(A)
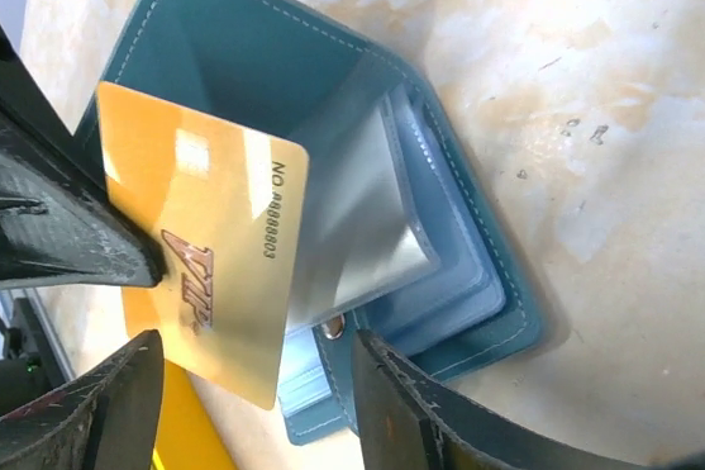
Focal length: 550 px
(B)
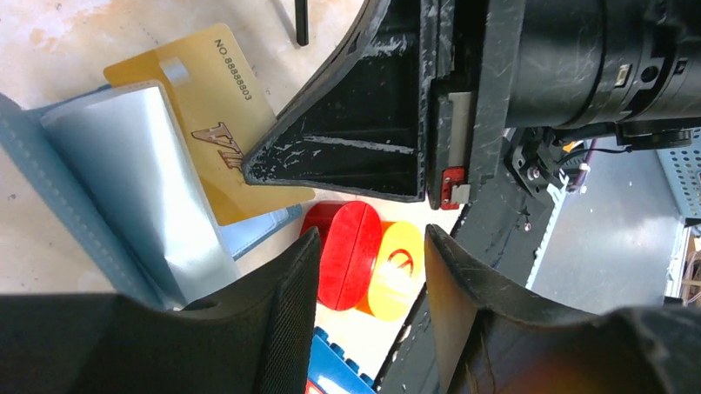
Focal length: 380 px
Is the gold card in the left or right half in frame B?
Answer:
left
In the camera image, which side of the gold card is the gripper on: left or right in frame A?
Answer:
right
